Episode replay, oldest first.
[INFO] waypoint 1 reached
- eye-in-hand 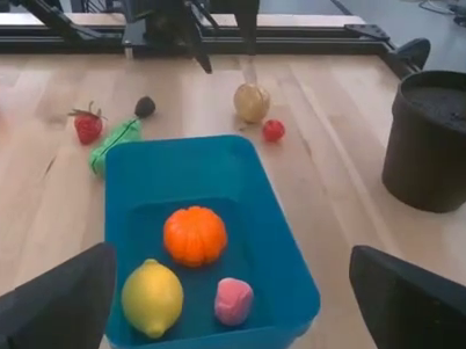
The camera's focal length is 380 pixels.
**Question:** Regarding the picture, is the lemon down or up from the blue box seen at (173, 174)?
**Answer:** down

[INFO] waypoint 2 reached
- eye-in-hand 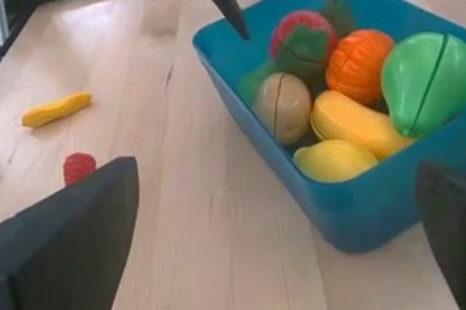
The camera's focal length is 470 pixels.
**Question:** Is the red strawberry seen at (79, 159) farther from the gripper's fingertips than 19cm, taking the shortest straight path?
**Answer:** yes

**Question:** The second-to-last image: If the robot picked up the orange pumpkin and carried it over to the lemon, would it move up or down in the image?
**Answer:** down

